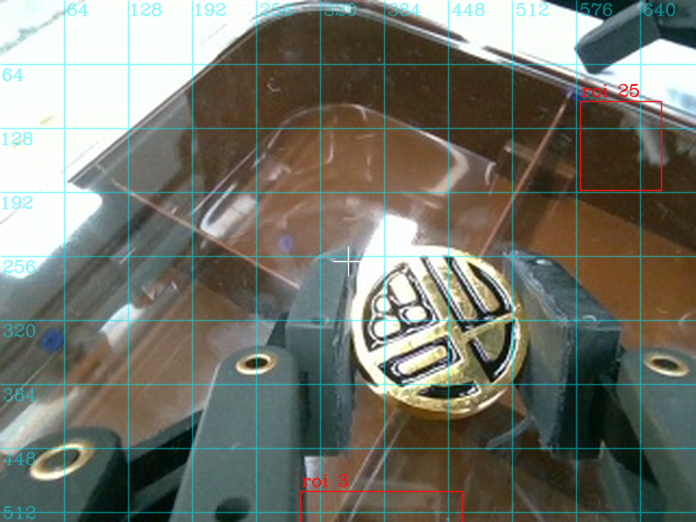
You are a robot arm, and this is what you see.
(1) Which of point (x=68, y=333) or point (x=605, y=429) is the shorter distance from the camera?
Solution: point (x=605, y=429)
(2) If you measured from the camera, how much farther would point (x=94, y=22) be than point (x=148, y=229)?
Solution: about 0.126 m
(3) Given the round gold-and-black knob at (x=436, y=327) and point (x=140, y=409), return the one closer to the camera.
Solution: the round gold-and-black knob at (x=436, y=327)
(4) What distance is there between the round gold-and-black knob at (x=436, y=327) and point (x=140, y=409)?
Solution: about 0.135 m
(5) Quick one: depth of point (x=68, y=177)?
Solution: about 0.165 m
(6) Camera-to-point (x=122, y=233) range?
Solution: about 0.190 m
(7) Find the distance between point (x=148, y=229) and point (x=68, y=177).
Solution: about 0.034 m
